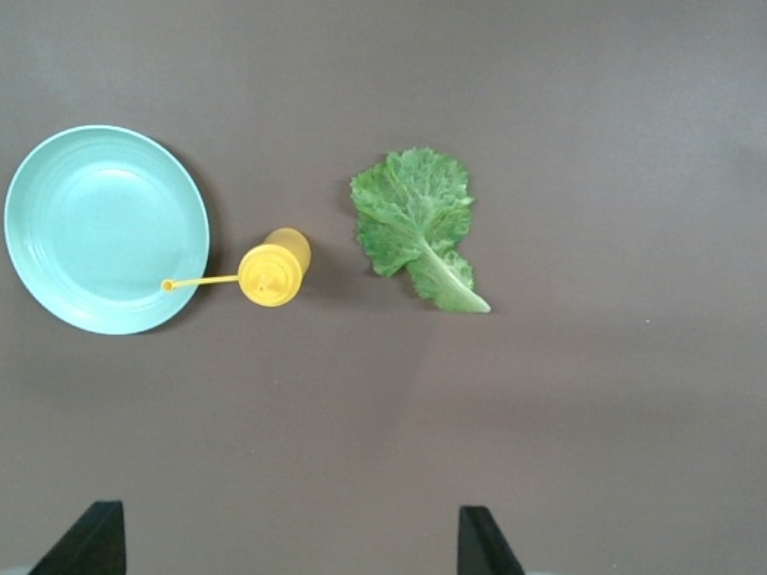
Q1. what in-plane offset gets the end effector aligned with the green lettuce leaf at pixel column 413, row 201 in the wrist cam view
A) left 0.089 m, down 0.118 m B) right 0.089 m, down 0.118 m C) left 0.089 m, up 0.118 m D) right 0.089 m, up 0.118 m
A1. D) right 0.089 m, up 0.118 m

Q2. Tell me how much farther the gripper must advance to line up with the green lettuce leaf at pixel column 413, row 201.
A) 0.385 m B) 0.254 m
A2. A) 0.385 m

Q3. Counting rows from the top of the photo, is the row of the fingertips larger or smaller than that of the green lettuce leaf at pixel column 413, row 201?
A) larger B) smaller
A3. A) larger

